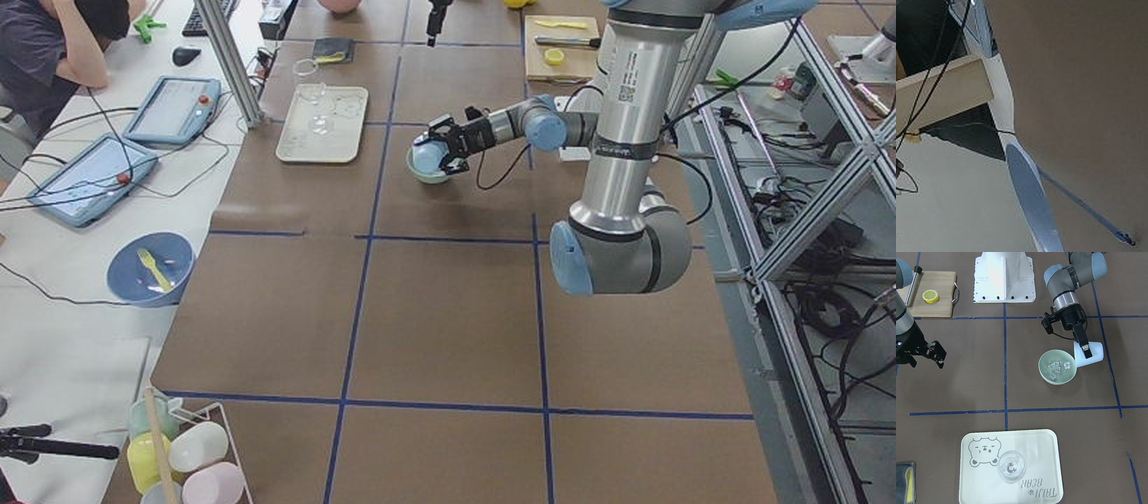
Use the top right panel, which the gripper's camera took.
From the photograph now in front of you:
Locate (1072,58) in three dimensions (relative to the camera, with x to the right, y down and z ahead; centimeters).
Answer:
(3.8, -5.1, 45.2)

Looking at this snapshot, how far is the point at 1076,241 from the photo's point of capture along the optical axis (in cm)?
65.6

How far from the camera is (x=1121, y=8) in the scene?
1.144 feet

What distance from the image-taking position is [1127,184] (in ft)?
1.459

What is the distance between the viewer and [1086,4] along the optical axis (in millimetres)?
393

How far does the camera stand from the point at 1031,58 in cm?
55.0

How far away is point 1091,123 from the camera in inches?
18.39

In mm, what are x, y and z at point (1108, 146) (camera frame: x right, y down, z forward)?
(65, 16, 453)

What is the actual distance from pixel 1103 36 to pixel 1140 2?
6.2cm

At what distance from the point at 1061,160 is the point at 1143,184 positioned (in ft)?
0.570

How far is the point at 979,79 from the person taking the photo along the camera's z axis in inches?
49.67

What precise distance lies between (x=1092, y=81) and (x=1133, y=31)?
90mm

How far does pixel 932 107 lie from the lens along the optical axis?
1.246 m

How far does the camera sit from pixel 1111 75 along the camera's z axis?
0.398 metres

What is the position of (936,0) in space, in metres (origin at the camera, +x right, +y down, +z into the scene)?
(-0.203, -0.299, 1.435)

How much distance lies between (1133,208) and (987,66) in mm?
828
